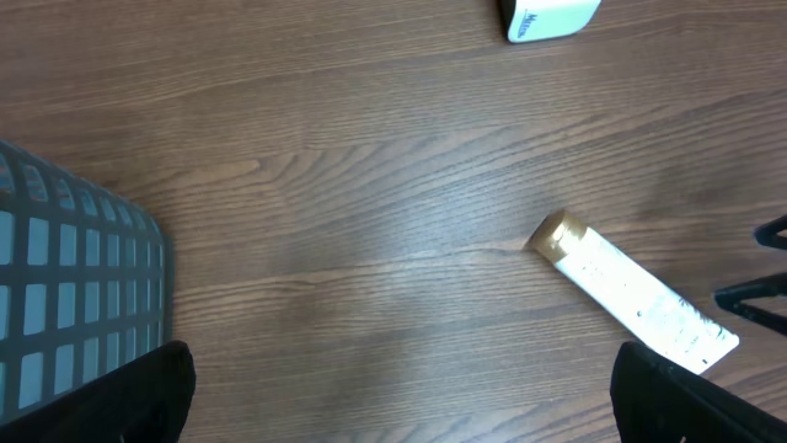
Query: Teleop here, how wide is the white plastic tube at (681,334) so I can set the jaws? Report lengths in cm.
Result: 4.9
